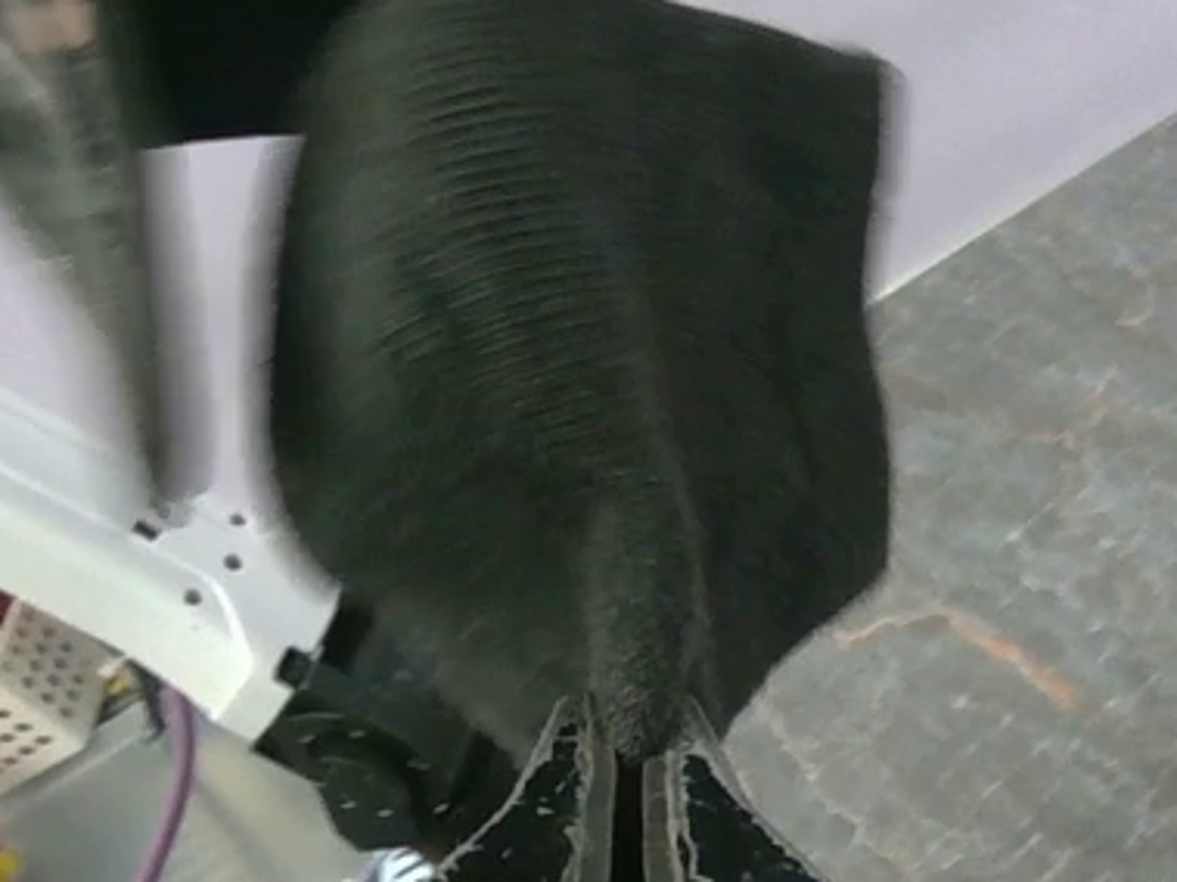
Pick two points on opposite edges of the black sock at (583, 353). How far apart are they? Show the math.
True span ~ 6.8 cm
Opposite edges: (274, 351), (874, 356)
Apparent span = sqrt((874 - 274)**2 + (356 - 351)**2) = 600 px
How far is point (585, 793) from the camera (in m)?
0.112
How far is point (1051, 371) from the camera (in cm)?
58.1
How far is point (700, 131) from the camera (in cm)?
14.1
